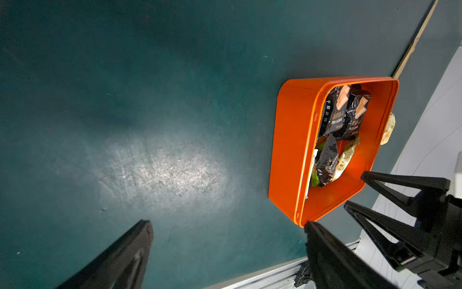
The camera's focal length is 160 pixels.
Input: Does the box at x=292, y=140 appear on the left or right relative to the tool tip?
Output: right
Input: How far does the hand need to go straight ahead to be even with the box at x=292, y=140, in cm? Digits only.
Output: 11.0
